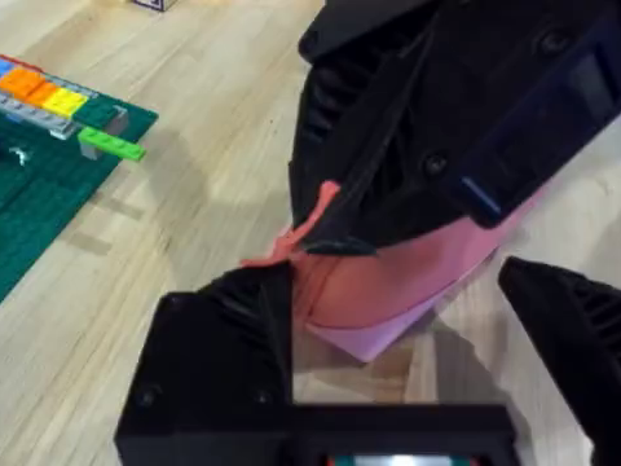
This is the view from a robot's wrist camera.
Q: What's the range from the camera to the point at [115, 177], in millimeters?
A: 283mm
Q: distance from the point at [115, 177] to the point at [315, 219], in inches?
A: 6.8in
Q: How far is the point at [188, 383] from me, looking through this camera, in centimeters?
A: 12.7cm
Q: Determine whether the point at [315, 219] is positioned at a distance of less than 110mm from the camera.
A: No
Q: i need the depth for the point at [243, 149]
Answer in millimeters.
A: 319mm
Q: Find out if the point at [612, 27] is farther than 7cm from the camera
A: Yes
